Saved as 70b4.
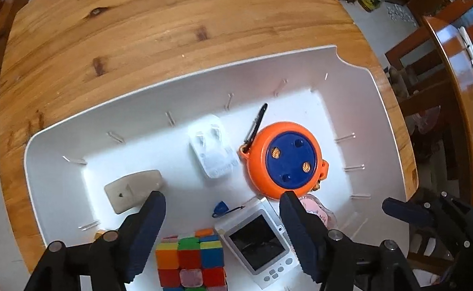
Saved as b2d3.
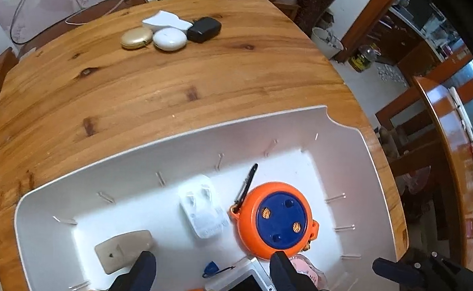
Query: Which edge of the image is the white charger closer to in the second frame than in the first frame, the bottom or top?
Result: Bottom
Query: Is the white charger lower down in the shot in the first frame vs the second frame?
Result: No
